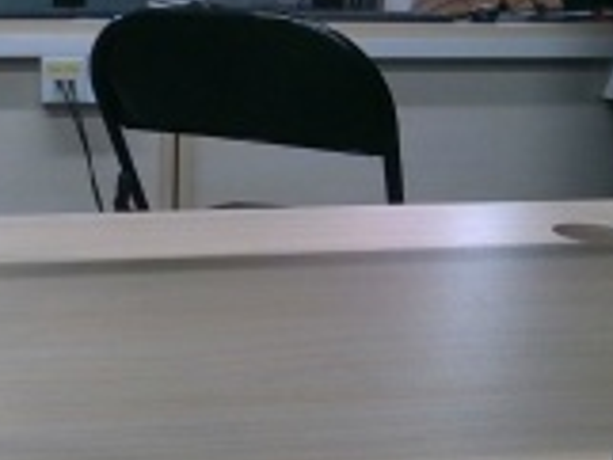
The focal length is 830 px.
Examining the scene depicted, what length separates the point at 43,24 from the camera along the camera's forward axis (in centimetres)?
151.8

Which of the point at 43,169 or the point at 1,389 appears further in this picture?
the point at 43,169

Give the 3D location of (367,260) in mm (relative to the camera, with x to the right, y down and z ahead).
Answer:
(35, 19, 527)

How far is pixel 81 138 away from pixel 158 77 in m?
0.453

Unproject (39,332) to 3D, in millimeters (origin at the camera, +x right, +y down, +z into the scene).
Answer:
(-129, 50, 385)

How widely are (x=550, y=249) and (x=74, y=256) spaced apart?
0.998 feet

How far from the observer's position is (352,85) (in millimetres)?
1031

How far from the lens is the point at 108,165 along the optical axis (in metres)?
1.565

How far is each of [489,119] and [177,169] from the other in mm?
658

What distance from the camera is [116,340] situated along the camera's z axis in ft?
1.262

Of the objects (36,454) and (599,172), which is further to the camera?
(599,172)

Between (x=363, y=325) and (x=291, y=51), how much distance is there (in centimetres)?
66.4

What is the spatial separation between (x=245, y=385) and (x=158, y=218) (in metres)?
0.279

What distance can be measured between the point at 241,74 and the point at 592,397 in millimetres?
788

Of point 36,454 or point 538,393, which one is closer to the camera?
point 36,454

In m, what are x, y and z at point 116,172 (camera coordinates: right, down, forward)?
(-0.369, -0.111, 1.575)

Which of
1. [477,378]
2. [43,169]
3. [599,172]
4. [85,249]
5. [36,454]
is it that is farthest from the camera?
[599,172]

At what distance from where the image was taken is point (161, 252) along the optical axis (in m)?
0.523

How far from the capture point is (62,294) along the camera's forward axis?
0.442m

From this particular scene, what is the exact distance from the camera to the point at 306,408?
33.2 centimetres

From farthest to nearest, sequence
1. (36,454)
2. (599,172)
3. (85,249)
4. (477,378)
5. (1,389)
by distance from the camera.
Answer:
(599,172) > (85,249) > (477,378) > (1,389) > (36,454)

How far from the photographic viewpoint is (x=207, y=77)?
1.104 metres

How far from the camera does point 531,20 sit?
1803 mm
